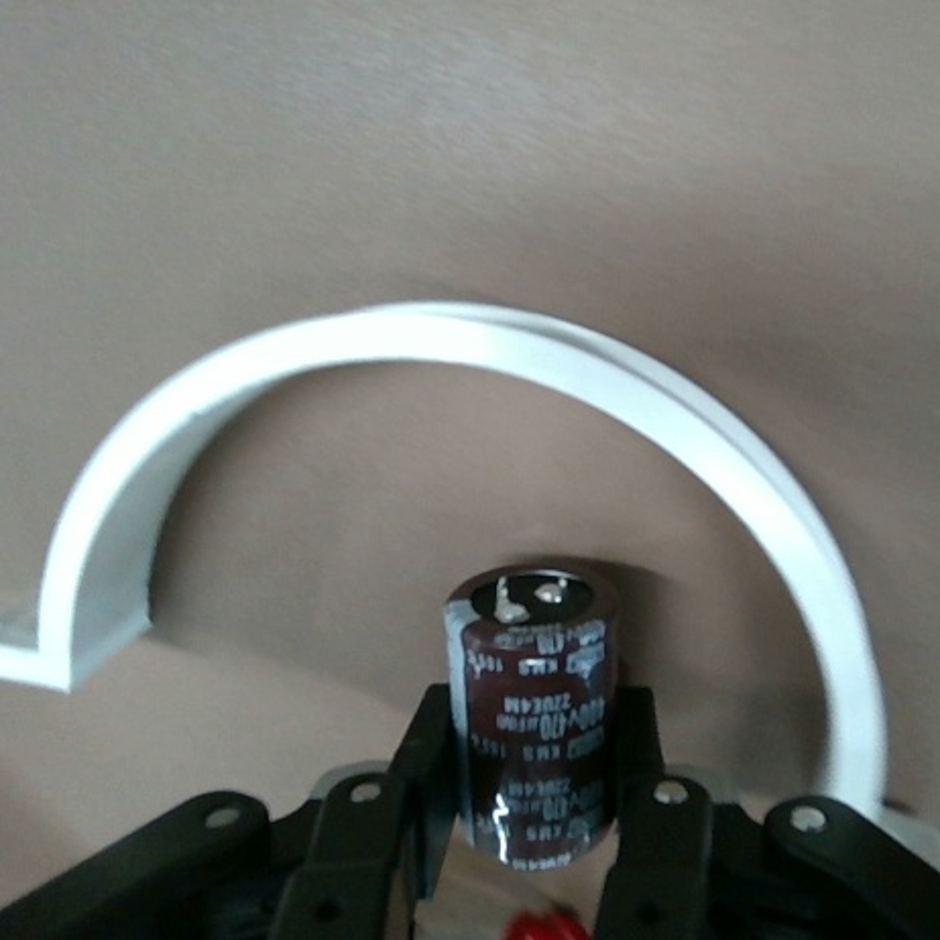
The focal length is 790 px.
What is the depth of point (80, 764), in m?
0.196
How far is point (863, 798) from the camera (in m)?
0.140
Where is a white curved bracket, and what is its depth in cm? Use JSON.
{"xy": [440, 334], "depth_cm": 12.5}
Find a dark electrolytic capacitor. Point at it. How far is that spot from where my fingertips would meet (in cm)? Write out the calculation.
Where the fingertips would meet: at (536, 758), depth ~ 16.4 cm
Dark electrolytic capacitor: at (532, 707), depth ~ 12.9 cm
Forward = object depth - fingertip depth = 12.9 - 16.4 = -3.5 cm
Right of the fingertips ~ 0.1 cm
Down from the fingertips ~ -2.2 cm
Straight-line distance = sqrt(forward**2 + right**2 + down**2) = sqrt((-3.5)**2 + 0.1**2 + (-2.2)**2) = 4.1 cm
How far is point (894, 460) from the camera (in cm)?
14.0
